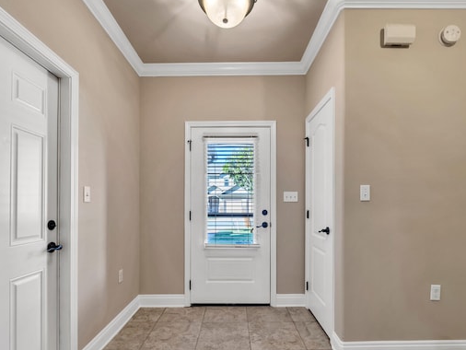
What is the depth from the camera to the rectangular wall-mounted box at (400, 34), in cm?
197.7
